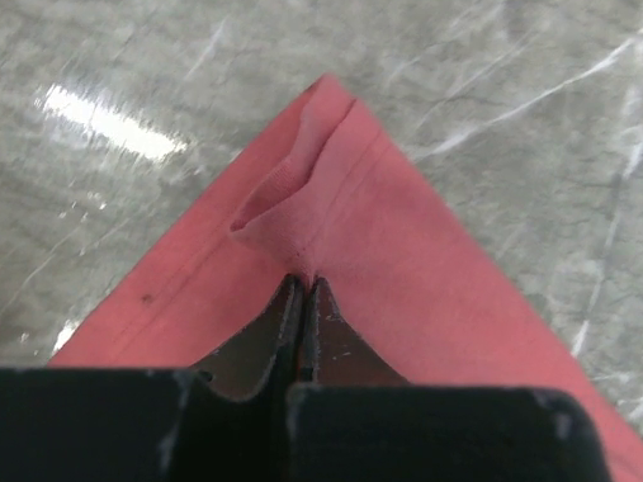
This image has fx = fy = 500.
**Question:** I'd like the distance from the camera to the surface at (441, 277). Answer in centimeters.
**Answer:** 23.8 cm.

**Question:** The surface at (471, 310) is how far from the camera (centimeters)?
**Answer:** 24.3 cm.

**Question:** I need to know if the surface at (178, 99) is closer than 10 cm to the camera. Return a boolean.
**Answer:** False

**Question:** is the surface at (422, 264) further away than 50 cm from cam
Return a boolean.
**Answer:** False

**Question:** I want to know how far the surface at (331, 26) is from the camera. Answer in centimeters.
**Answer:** 21.2 cm.

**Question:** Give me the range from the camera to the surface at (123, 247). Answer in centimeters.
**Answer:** 20.6 cm.

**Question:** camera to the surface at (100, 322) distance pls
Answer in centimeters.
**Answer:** 20.6 cm.

